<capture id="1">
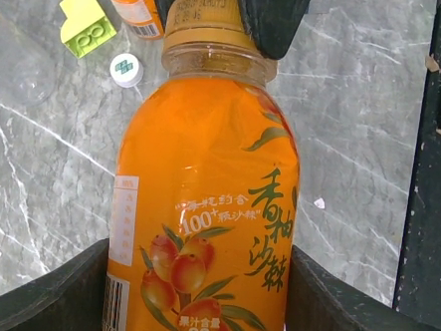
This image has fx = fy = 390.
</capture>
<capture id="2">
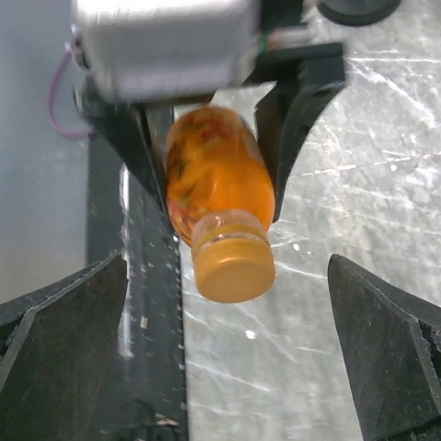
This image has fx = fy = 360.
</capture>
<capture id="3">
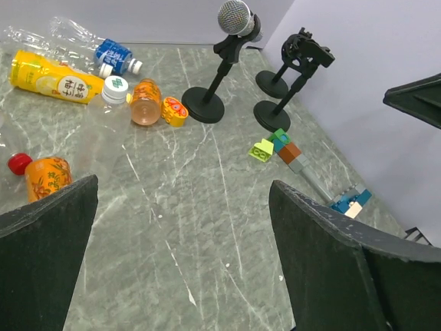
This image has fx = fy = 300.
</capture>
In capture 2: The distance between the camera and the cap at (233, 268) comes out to 0.164 meters.
